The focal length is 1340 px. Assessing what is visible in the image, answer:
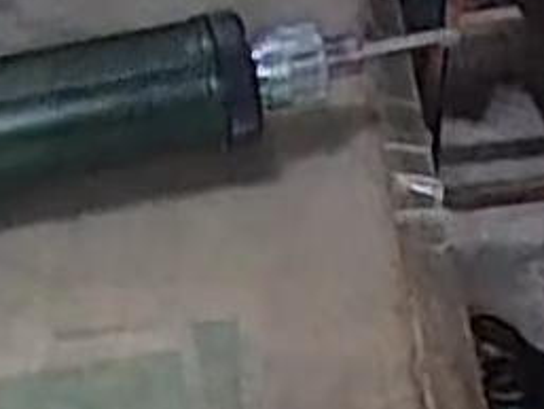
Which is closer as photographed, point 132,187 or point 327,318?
point 327,318

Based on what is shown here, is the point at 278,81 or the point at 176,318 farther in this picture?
the point at 278,81

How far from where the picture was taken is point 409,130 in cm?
43.3

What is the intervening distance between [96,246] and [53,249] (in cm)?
1.3

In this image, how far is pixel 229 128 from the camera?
41.1cm

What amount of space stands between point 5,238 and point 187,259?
0.059 meters

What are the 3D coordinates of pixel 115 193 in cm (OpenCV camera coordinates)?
(-4.8, -0.3, 40.8)

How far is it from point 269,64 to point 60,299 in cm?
9.8

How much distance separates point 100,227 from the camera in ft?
1.337

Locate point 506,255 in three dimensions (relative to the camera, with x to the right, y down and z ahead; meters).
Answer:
(0.267, 0.058, 1.569)

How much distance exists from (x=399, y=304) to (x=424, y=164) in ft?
0.214

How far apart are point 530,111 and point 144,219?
1.423 metres

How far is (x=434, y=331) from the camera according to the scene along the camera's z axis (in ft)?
1.192

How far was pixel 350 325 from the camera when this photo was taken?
368 millimetres

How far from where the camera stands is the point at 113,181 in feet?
1.333

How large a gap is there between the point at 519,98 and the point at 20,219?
55.83 inches

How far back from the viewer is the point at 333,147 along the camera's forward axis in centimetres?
42.2

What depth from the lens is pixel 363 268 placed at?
1.253 ft

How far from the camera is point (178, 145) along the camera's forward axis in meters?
0.410

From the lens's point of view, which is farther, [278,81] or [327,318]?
[278,81]

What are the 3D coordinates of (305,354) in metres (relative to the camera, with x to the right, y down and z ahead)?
(0.009, 0.040, 0.360)
